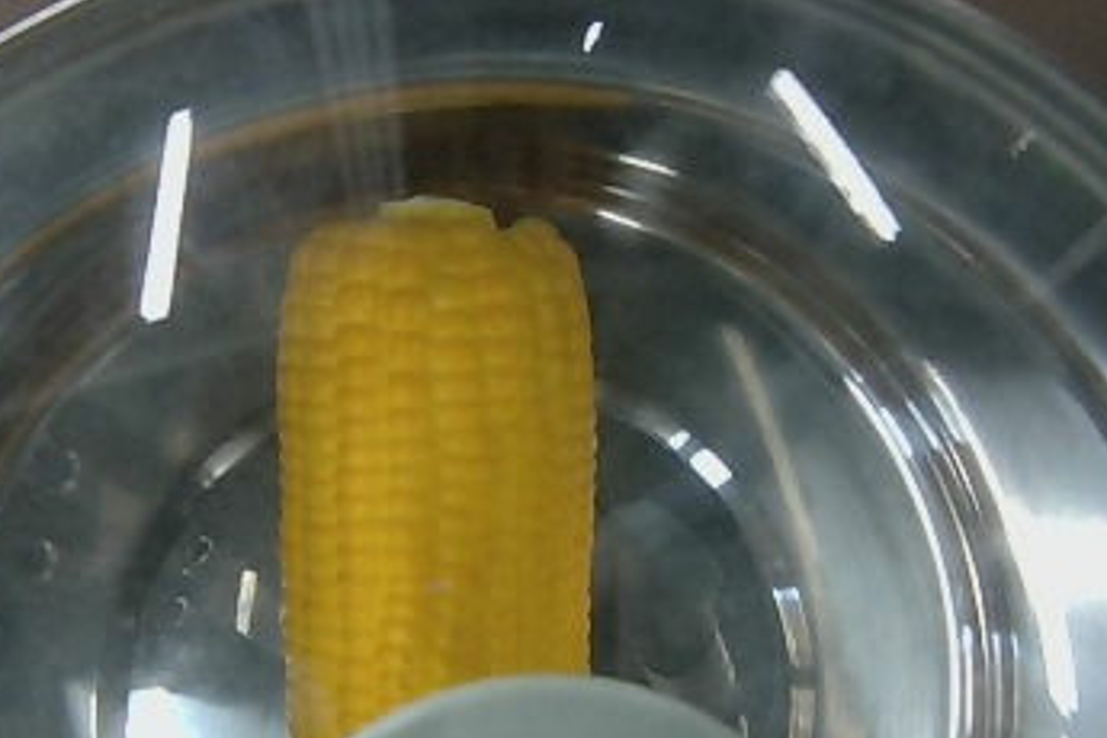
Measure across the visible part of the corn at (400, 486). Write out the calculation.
Physical size ≈ 4.8 cm
Edges: (283, 486), (592, 486)
Size in pixels = 592 - 283 = 309 px
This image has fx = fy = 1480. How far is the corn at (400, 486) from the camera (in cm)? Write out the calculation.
Distance from the camera = focal length × physical size / size in pixels = 1480 × 4.8 / 309 = 23.0 cm
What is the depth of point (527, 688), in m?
0.16
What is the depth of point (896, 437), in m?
0.25
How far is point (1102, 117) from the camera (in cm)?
18.9
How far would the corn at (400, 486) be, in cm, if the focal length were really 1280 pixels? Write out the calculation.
Distance from the camera = focal length × physical size / size in pixels = 1280 × 4.8 / 309 = 19.9 cm
